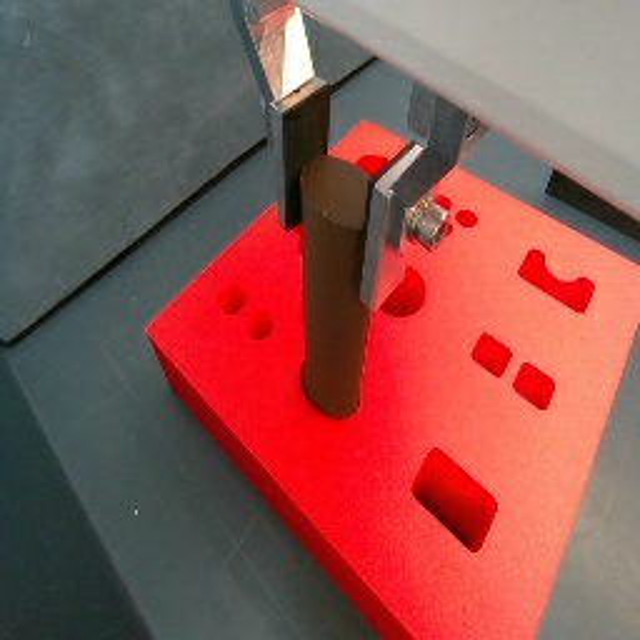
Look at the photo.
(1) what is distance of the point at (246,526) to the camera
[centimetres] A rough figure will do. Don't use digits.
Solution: twenty-three centimetres
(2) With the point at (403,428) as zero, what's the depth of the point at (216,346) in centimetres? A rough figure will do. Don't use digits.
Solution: three centimetres
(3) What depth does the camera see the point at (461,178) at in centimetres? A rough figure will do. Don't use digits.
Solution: thirty centimetres
